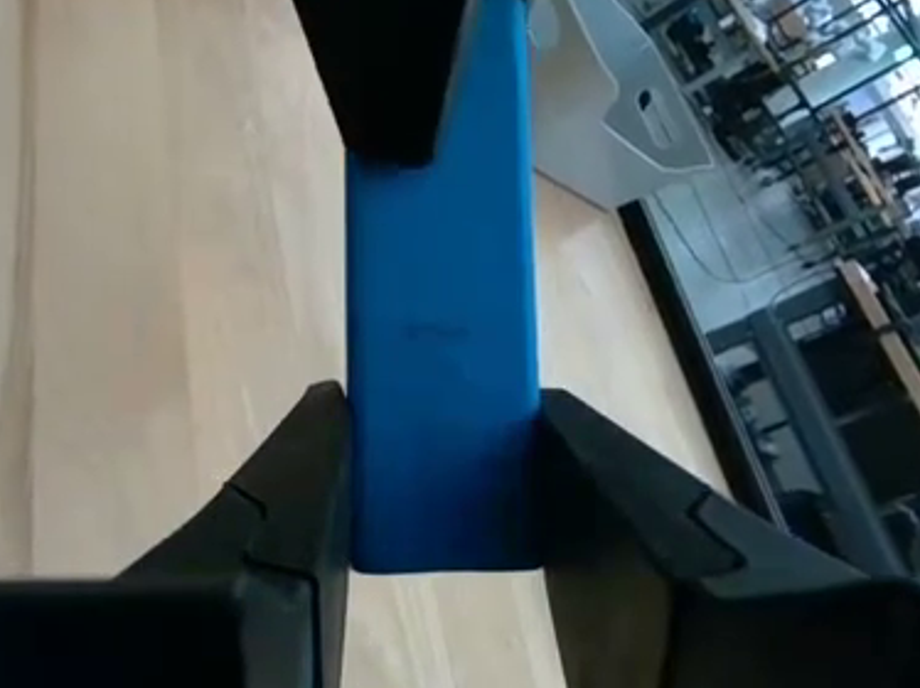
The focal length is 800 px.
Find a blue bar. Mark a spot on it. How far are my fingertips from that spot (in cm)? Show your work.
Where the fingertips would meet: pixel (443, 414), depth ~ 10.9 cm
Blue bar: pixel (444, 350), depth ~ 10.0 cm
Forward = object depth - fingertip depth = 10.0 - 10.9 = -0.9 cm
Right of the fingertips ~ -0.1 cm
Down from the fingertips ~ -1.0 cm
Total distance = sqrt(forward**2 + right**2 + down**2) = sqrt((-0.9)**2 + (-0.1)**2 + (-1.0)**2) = 1.3 cm
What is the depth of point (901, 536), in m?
2.429
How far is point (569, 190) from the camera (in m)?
0.578
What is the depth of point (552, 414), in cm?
9.2
